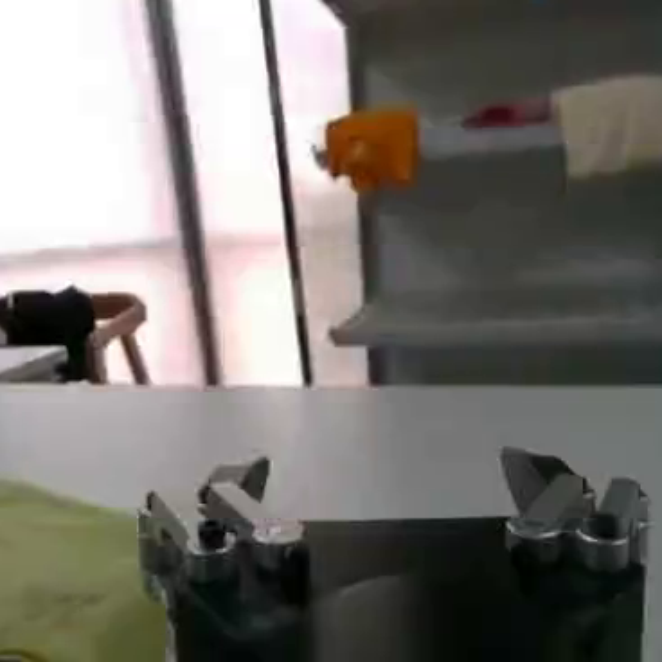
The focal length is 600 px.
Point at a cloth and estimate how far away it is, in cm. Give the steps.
Location: (616, 114)
Edges: (613, 80), (630, 168)
Size in the image = √((630 − 613)² + (168 − 80)²) = 90 px
Actual size ≈ 15.1 cm
Depth = focal length × actual size ÷ size in the image = 600 × 15.1 ÷ 90 = 100.7 cm
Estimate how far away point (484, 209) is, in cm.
145.8
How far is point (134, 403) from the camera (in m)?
0.697
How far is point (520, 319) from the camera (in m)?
1.188
